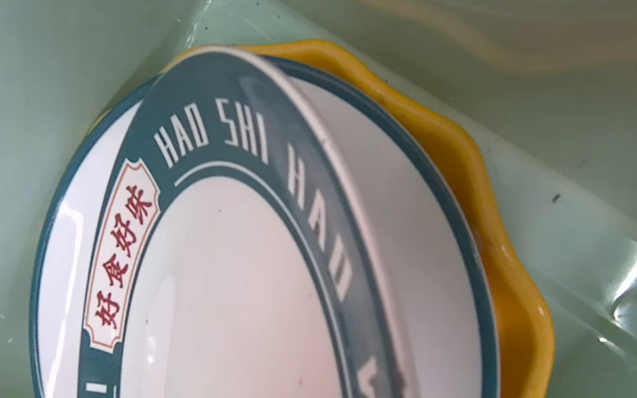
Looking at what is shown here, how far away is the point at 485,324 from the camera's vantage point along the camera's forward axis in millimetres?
133

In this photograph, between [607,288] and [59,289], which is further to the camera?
[59,289]

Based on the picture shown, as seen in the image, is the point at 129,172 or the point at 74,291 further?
the point at 74,291

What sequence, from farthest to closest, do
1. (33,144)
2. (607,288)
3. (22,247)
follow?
(22,247) → (33,144) → (607,288)

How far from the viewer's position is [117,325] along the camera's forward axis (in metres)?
0.17

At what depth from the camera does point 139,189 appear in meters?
0.16

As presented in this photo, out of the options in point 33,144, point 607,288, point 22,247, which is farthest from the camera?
point 22,247

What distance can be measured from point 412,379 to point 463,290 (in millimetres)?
79

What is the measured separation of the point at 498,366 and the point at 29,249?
191 millimetres

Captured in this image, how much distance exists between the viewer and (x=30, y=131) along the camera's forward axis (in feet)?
0.61

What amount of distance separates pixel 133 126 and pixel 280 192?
0.09 metres

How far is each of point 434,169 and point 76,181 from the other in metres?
0.14

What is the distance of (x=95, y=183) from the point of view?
19.5 cm

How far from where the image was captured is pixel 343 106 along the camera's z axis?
0.479 feet

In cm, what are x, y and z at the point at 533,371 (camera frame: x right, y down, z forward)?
(5.5, 4.2, 13.2)

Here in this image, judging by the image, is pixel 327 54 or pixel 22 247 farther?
pixel 22 247

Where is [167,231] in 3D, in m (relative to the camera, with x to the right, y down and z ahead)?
(-0.047, 0.010, 0.153)

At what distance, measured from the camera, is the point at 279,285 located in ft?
0.36

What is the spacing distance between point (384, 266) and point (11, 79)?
0.523ft

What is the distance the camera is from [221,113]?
0.398 ft

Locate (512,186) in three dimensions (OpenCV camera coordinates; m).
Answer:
(0.059, -0.003, 0.165)

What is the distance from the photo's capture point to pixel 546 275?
0.520 feet

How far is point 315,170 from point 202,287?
72 millimetres
